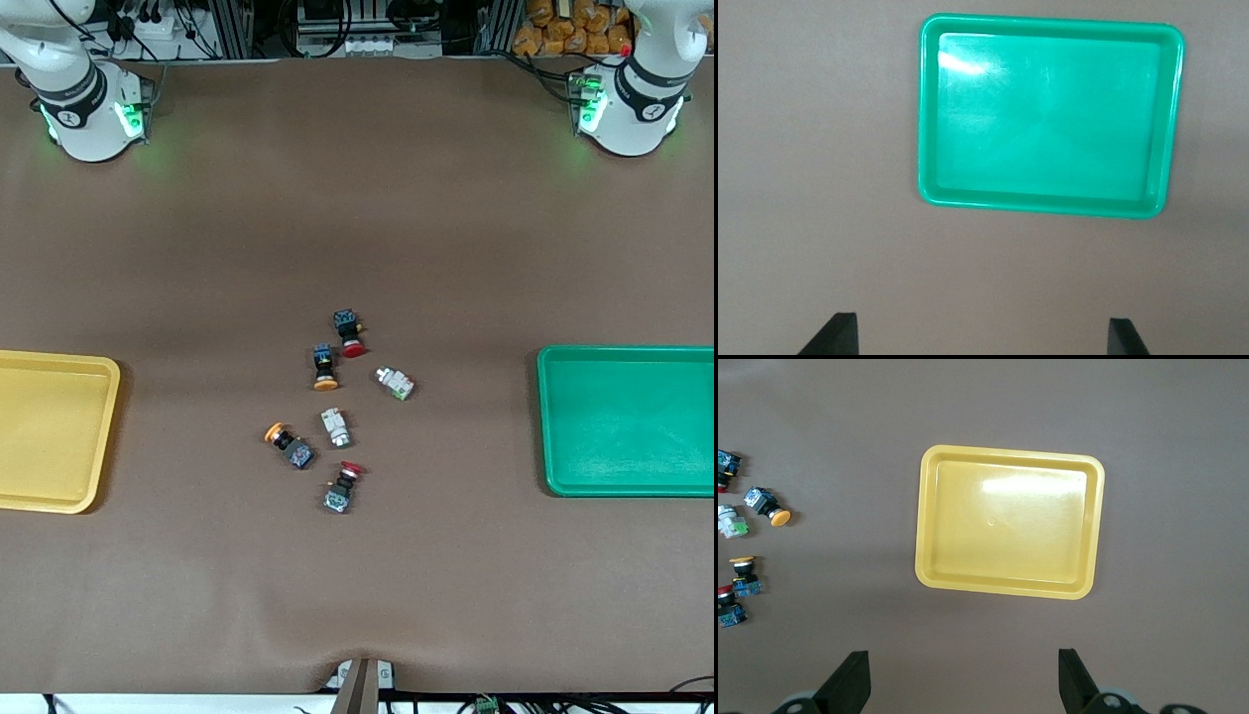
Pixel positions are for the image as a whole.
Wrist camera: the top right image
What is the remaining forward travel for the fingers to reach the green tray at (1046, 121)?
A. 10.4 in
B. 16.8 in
B
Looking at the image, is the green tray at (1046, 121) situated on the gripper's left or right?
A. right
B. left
A
